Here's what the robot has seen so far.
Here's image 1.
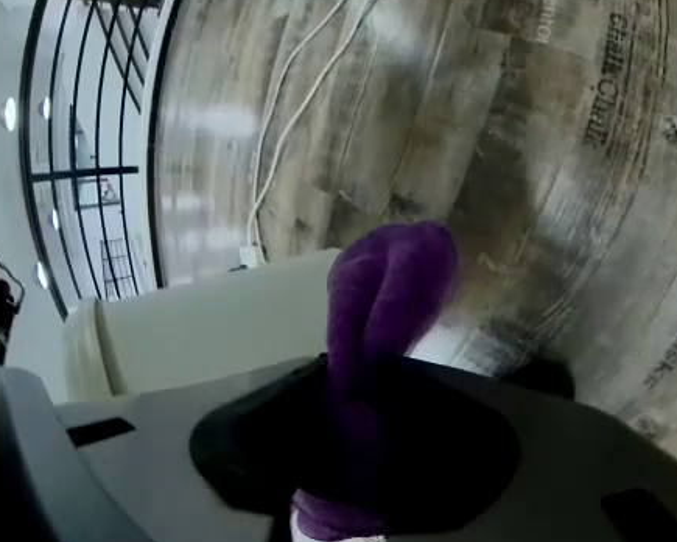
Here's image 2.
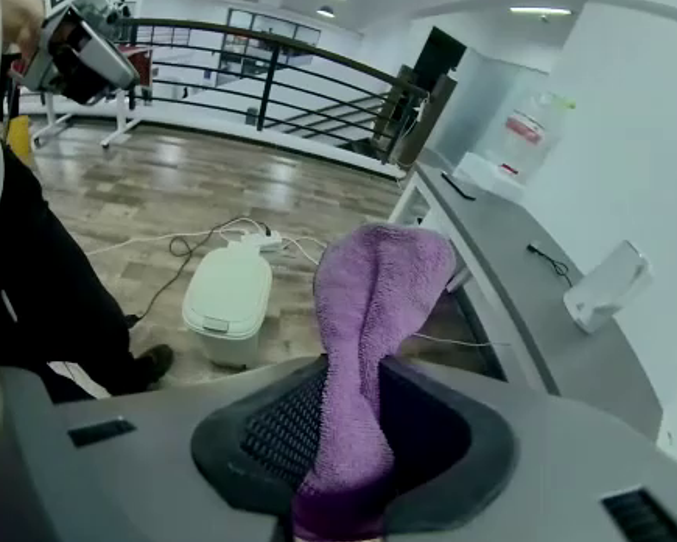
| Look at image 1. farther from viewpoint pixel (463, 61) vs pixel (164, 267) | Pixel (164, 267) |
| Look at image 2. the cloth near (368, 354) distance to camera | 10.5 cm |
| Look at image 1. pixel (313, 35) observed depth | 33.7 cm |
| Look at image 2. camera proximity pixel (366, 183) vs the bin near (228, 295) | The bin near (228, 295) |
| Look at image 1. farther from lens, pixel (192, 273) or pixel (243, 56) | Pixel (192, 273) |
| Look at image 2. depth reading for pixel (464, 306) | 144.6 cm |
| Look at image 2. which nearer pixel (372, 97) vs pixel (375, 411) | Pixel (375, 411) |
